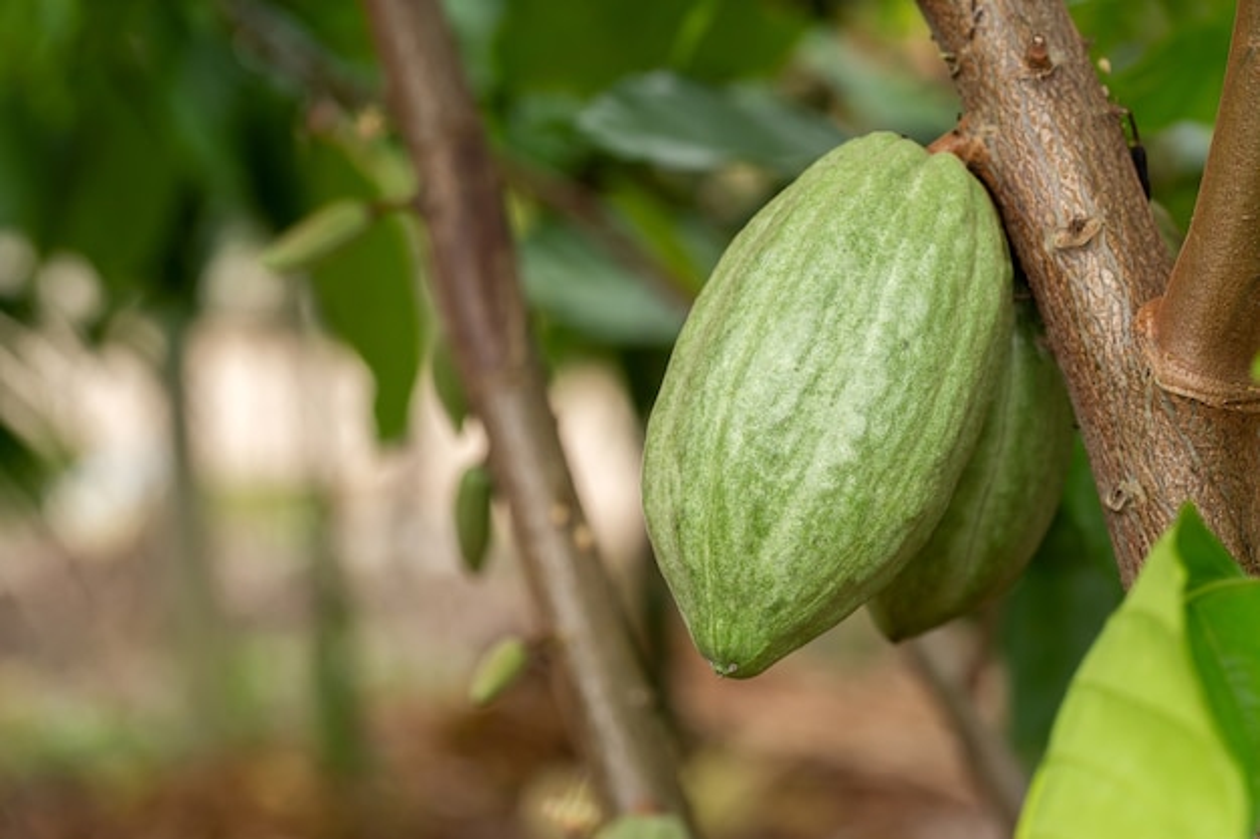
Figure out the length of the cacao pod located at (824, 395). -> 16.0 cm
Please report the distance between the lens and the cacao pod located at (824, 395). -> 68.5 cm
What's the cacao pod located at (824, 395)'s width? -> 9.0 cm
